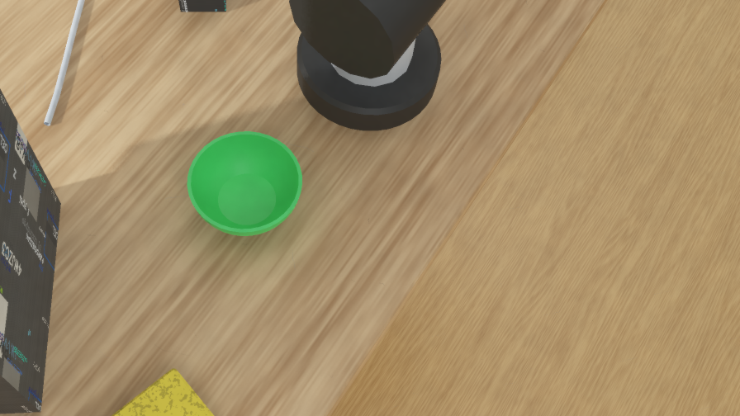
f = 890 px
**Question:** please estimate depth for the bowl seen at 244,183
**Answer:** I'd say 76.6 centimeters.

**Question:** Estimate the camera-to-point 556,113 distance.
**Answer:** About 188.7 centimeters.

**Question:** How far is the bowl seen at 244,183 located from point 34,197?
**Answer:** ~17.5 centimeters

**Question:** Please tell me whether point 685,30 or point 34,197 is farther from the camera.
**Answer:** Point 685,30 is more distant.

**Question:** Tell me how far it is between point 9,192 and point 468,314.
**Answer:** My estimate is 116.7 centimeters.

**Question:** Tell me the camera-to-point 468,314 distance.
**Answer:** Approximately 167.1 centimeters.

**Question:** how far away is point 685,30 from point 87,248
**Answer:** Roughly 165.2 centimeters.

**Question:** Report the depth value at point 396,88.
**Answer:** Close to 78.5 centimeters.

